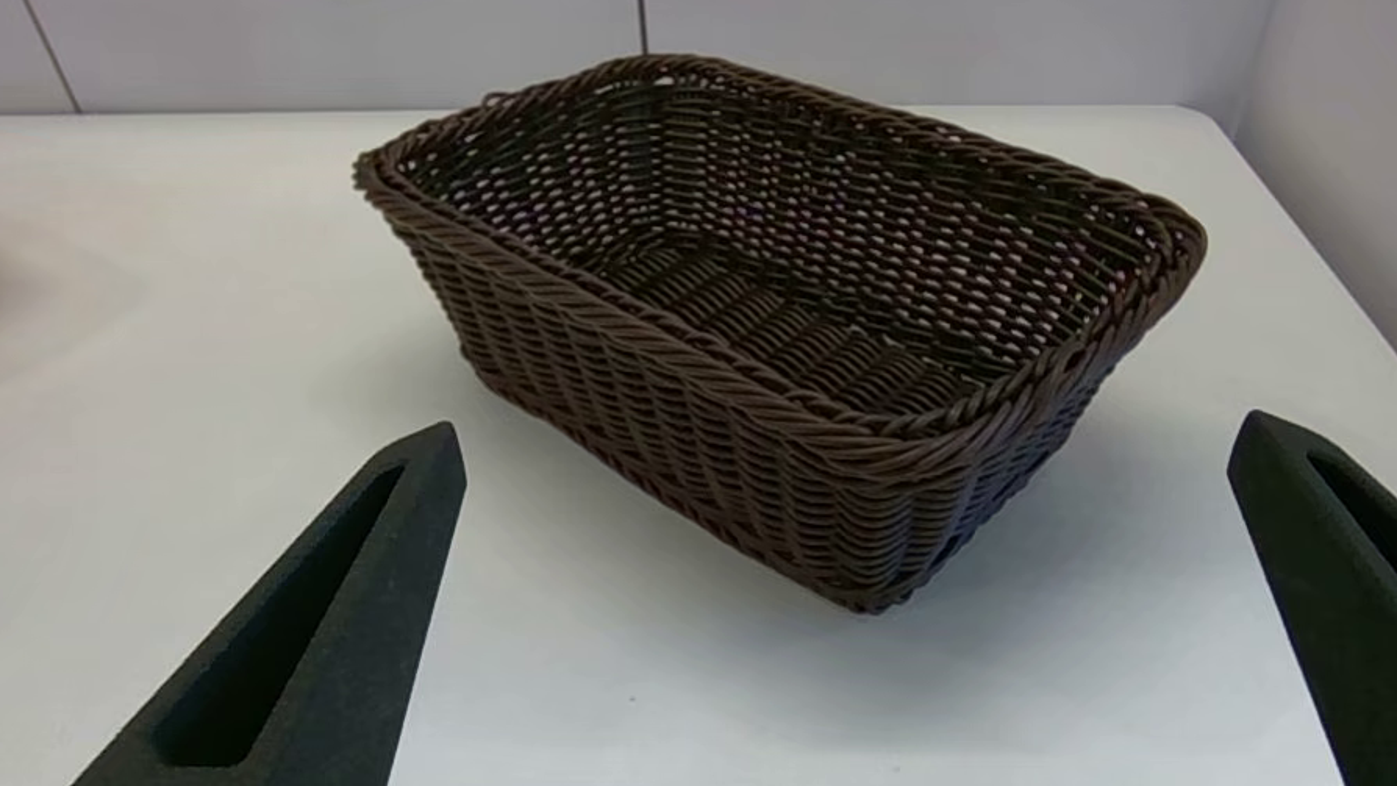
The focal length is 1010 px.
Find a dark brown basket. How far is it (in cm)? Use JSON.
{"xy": [794, 288], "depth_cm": 55.0}
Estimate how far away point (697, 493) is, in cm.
41.9
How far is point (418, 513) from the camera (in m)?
0.108
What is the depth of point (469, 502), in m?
0.451
